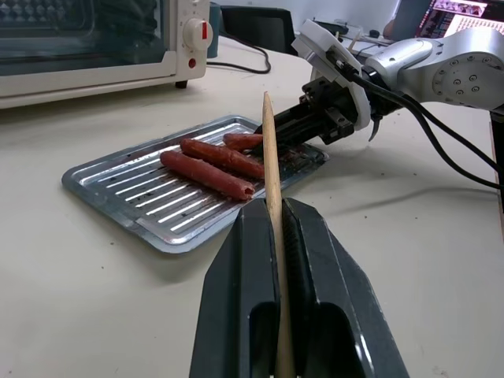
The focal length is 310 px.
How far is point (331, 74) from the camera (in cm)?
27.5
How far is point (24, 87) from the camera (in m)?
0.284
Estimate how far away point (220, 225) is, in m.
0.208
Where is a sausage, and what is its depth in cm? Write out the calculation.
Pixel: (194, 169)
Opposite edges: (203, 183), (211, 166)
Size in pixels = √((211 - 203)² + (183 - 166)²) = 19 px
Physical size ≈ 1.6 cm
Distance = focal length × physical size / size in pixels = 310 × 1.6 / 19 = 26.1 cm
